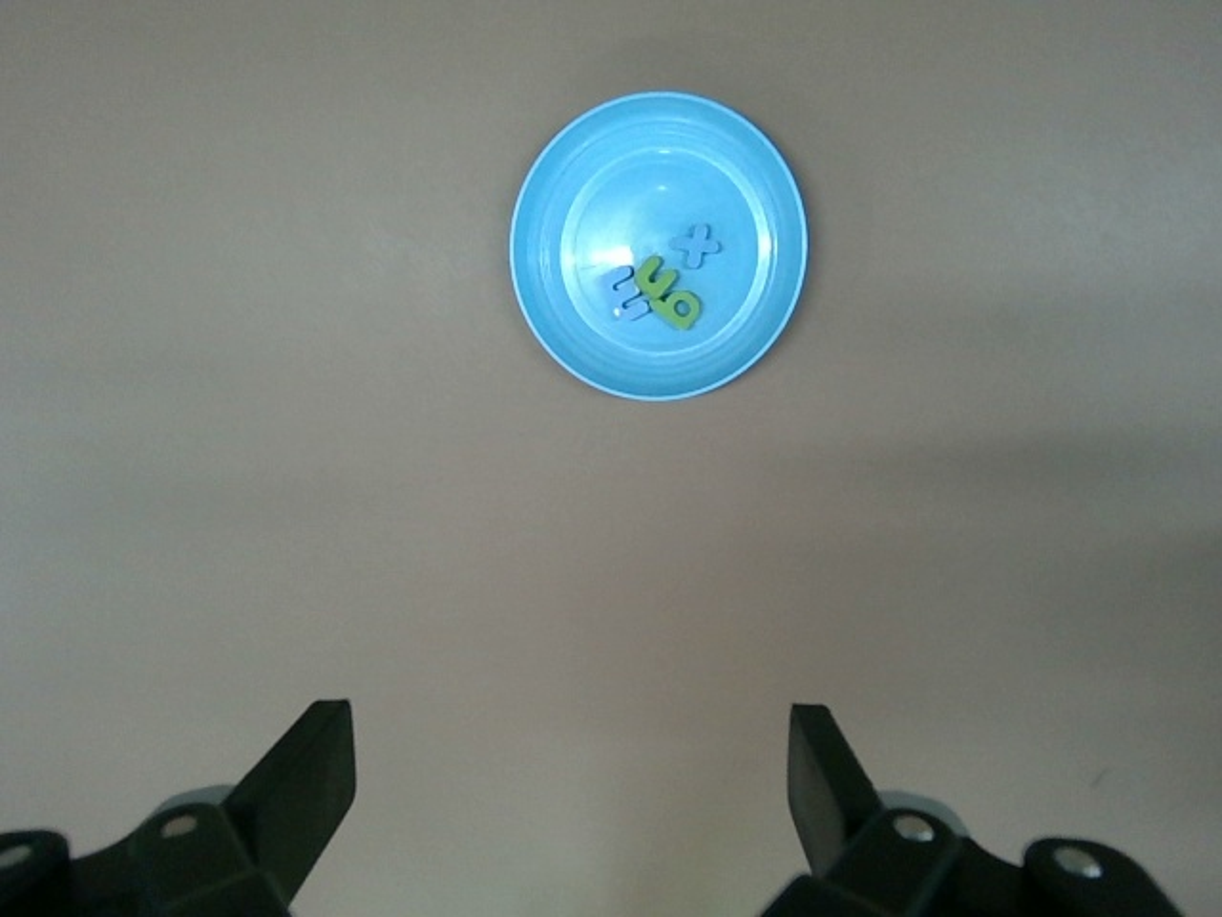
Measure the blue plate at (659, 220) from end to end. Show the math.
Real size ≈ 19.9 cm
Edge pixels: (658, 92), (658, 398)
Size in the image = 398 − 92 = 306 px
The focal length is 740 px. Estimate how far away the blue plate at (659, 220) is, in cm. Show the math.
Distance = focal length × real size ÷ size in the image = 740 × 19.9 ÷ 306 = 48.1 cm
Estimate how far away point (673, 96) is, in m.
0.47
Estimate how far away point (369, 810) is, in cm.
66.8
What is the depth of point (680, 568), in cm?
57.1
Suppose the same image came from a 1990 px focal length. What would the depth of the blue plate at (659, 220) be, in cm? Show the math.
Distance = focal length × real size ÷ size in the image = 1990 × 19.9 ÷ 306 = 129.4 cm
